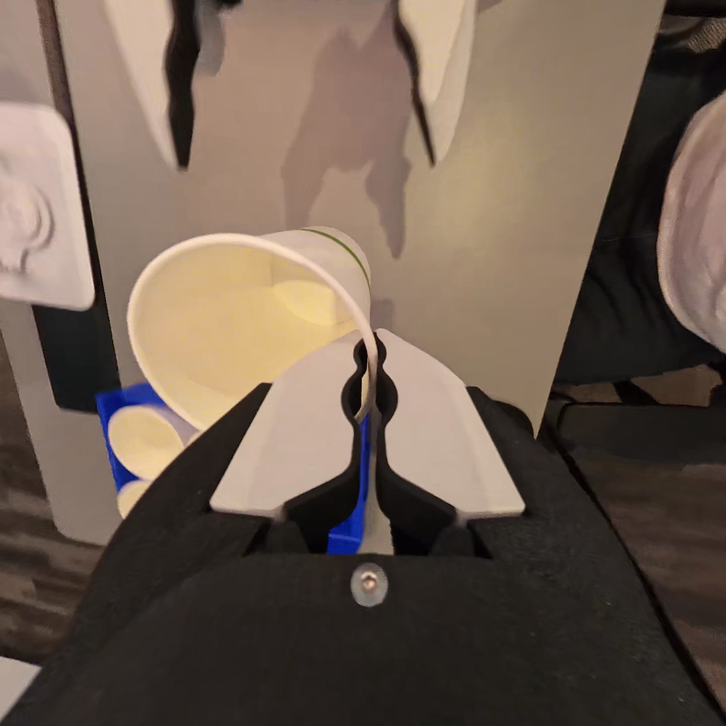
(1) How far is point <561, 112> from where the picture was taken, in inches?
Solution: I'd say 11.6 inches.
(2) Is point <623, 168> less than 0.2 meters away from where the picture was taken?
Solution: No
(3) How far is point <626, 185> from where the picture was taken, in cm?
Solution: That's 40.5 centimeters.
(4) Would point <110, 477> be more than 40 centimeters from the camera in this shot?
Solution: Yes
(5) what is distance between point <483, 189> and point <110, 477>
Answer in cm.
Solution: roughly 68.4 centimeters
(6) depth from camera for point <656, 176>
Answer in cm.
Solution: It's roughly 39.0 centimeters from the lens.
